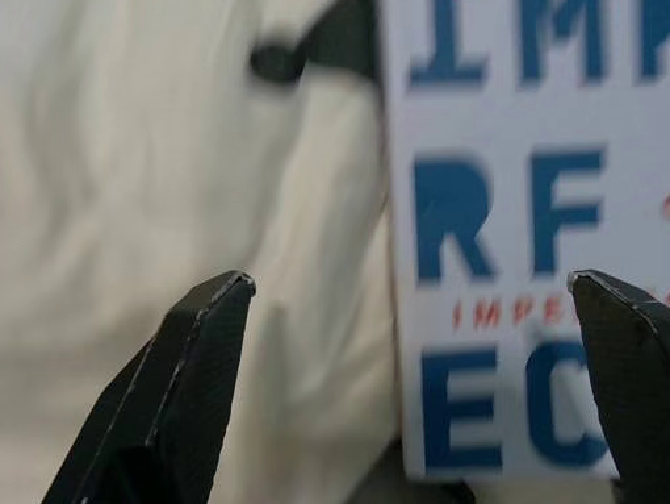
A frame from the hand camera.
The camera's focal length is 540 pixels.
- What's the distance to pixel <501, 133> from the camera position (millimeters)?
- About 164 mm.
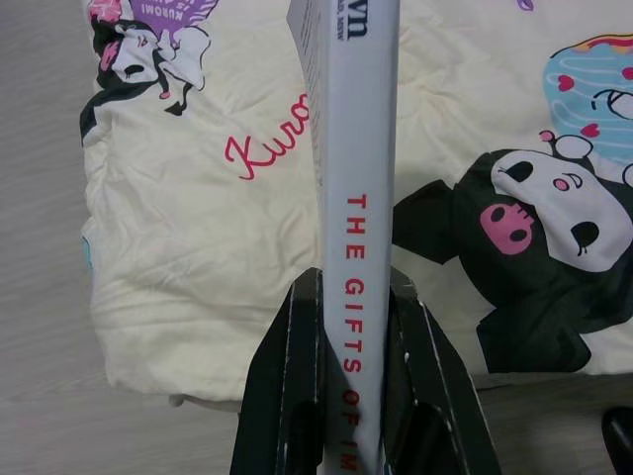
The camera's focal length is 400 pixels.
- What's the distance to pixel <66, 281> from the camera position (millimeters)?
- About 860 mm.
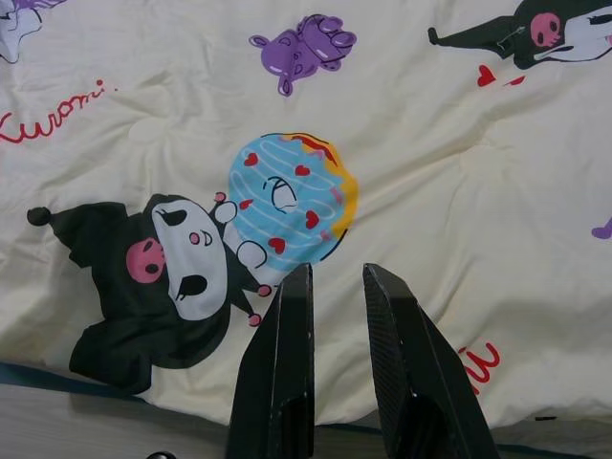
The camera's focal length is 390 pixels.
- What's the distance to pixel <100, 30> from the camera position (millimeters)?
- About 455 mm.
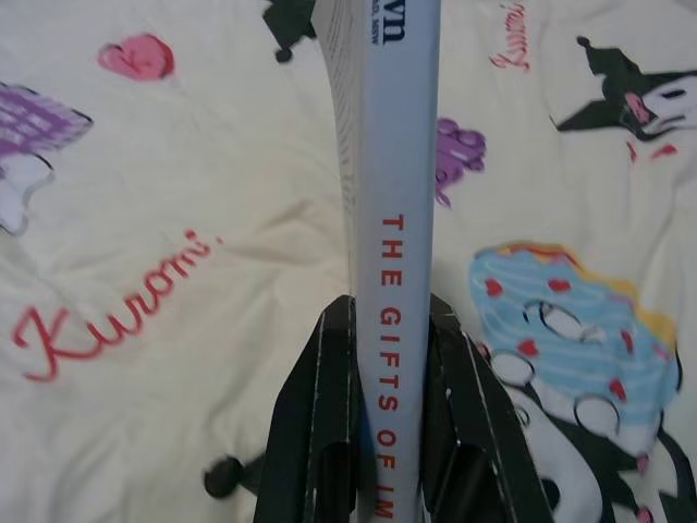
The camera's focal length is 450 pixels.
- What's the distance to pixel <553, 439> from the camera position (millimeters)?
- About 244 mm.
